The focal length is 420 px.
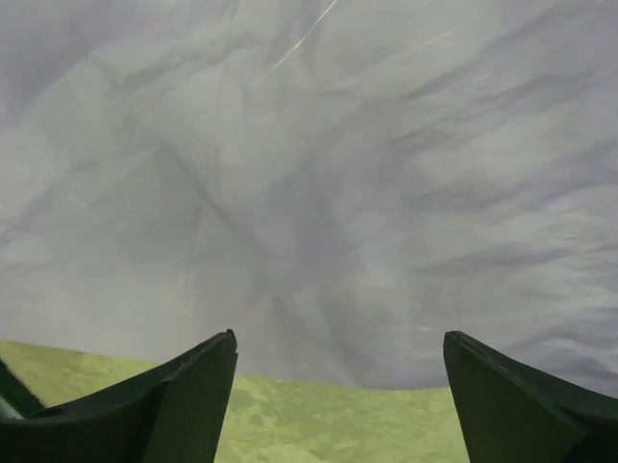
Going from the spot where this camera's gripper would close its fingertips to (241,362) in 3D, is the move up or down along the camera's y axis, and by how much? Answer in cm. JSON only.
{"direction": "down", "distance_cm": 3.2}

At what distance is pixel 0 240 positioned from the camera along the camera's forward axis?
0.21m

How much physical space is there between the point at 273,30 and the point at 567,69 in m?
0.12

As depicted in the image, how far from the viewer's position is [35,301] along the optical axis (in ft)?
0.73

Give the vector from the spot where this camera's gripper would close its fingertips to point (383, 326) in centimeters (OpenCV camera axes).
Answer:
(2.8, 1.1, 6.7)

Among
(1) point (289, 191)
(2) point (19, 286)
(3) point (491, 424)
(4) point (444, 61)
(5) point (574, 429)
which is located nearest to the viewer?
(5) point (574, 429)

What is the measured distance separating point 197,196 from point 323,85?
76 mm

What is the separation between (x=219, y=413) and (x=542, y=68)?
181 millimetres

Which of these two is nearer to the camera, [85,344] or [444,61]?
[444,61]

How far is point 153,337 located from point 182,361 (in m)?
0.13

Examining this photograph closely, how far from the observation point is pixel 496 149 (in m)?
0.18

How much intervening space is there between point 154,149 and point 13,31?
68 millimetres

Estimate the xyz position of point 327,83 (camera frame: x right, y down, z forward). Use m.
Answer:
(0.008, -0.062, 0.177)

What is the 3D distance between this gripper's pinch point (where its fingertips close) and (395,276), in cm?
6.8

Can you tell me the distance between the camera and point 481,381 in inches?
4.19

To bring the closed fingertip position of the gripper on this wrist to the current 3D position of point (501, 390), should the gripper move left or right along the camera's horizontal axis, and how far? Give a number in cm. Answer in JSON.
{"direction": "right", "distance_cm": 3.4}

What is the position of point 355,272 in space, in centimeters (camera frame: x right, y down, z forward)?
(2.3, 2.0, 20.4)

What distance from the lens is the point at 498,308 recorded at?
0.20 meters

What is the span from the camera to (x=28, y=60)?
0.600 ft

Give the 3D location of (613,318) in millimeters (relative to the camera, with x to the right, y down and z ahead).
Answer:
(153, 44, 196)

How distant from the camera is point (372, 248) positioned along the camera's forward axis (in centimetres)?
20.0

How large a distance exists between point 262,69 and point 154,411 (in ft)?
0.45

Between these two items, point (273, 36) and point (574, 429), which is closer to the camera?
point (574, 429)

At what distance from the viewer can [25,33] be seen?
179 mm

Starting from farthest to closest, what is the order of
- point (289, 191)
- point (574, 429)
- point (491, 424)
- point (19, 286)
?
point (19, 286), point (289, 191), point (491, 424), point (574, 429)

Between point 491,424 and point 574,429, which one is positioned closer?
point 574,429

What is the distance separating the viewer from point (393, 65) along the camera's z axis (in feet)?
0.57
